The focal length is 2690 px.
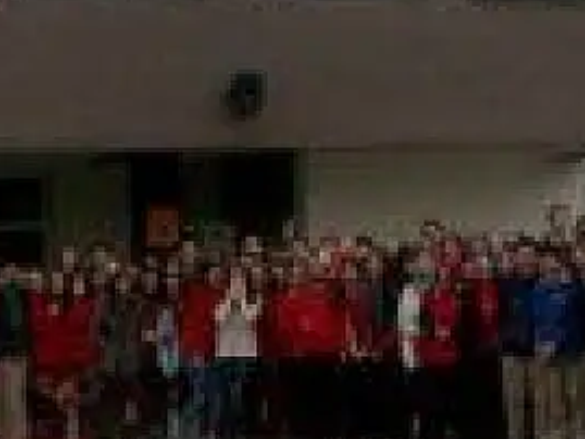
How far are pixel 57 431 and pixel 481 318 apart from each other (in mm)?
4878

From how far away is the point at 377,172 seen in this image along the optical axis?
29.8 metres

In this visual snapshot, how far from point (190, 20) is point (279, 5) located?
0.98 metres

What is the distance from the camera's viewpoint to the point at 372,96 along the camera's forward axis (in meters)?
28.4

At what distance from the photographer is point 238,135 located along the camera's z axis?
91.7ft

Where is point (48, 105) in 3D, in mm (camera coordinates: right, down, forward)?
(-2473, -1159, 27399)

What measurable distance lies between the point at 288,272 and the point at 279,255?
49cm

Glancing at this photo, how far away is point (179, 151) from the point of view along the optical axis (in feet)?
92.9

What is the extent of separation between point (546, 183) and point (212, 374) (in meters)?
6.53

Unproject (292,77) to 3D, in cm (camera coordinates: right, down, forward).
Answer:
(0, -149, 2809)

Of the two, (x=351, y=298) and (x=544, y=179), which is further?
(x=544, y=179)

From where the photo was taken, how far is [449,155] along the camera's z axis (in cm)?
2998

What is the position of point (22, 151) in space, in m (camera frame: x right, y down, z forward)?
(-2.76, -0.70, 27.61)

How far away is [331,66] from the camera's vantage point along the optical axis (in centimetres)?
2821

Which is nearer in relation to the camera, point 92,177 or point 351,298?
point 351,298

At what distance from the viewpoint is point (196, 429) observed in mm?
25704

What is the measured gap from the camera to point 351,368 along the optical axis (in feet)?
81.0

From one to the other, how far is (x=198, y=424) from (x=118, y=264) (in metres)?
1.76

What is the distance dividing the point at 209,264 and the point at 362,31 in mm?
3952

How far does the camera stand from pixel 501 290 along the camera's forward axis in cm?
2288
